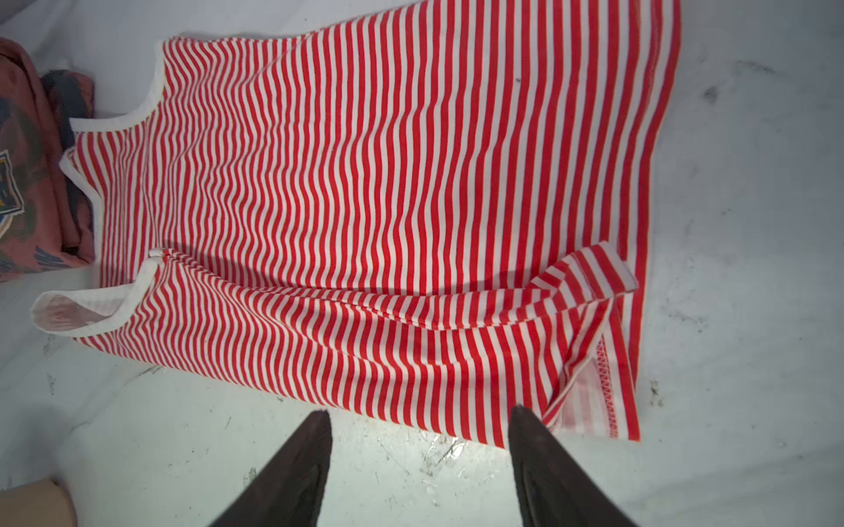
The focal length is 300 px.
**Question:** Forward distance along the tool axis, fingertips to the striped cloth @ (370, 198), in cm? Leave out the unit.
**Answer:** 15.3

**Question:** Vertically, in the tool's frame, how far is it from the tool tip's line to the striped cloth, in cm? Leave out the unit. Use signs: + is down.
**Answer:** -2.3

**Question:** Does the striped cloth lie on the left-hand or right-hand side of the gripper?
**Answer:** left

